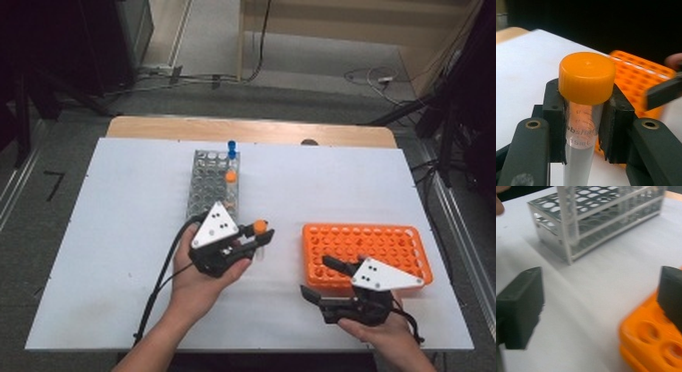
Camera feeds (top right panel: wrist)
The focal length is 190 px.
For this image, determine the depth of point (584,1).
Point (584,1) sits about 114.5 centimetres away.
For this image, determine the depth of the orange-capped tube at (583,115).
The orange-capped tube at (583,115) sits about 9.3 centimetres away.
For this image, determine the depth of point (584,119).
Point (584,119) sits about 9.4 centimetres away.
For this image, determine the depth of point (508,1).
Point (508,1) sits about 126.6 centimetres away.
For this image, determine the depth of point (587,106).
Point (587,106) sits about 8.9 centimetres away.
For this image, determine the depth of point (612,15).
Point (612,15) sits about 109.4 centimetres away.
